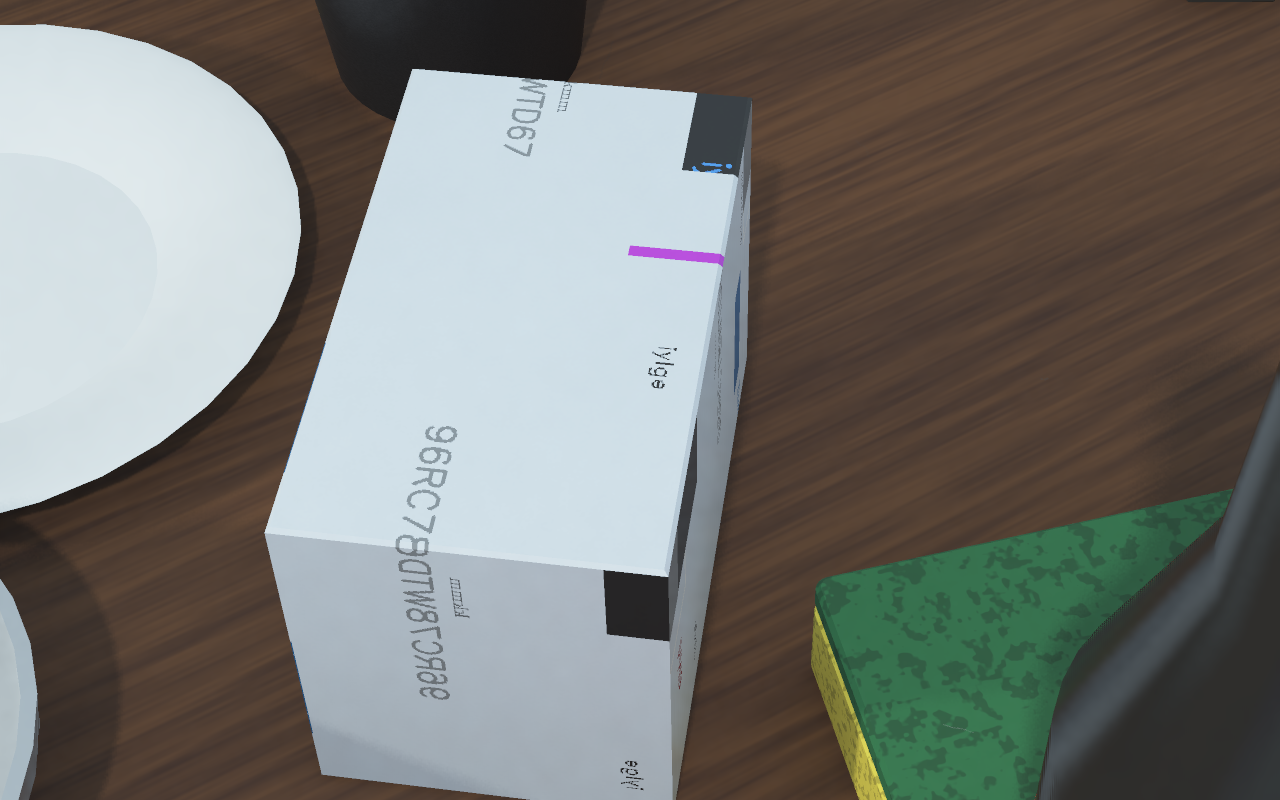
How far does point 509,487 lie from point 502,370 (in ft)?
0.09

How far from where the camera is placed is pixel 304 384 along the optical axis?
52.5 cm

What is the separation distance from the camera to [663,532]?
1.295ft

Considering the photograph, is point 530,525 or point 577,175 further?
point 577,175

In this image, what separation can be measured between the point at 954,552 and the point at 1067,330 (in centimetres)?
9.5

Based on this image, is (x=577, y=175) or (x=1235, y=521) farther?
(x=577, y=175)

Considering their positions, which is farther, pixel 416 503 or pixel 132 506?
pixel 132 506

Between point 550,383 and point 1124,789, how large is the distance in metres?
0.16

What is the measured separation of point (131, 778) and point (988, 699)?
168 millimetres

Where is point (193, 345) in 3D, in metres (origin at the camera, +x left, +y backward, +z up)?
(0.099, -0.517, 0.012)

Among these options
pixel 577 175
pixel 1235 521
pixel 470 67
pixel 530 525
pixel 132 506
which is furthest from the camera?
pixel 470 67

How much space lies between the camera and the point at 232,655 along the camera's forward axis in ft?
1.56

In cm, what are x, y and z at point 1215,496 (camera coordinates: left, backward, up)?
(-11.5, -46.3, -1.9)

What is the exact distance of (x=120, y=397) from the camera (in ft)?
1.67

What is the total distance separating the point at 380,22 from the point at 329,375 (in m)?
0.16

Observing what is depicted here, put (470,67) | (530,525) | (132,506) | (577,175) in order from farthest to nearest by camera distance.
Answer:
(470,67) > (132,506) > (577,175) > (530,525)

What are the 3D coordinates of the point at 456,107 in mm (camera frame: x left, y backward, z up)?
(37, -465, 59)

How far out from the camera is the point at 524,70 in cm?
56.8

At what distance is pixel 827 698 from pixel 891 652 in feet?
0.08

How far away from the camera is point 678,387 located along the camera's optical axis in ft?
1.36

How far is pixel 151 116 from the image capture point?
1.860ft

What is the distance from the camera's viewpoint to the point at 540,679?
1.376 ft

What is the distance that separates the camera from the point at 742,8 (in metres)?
0.61
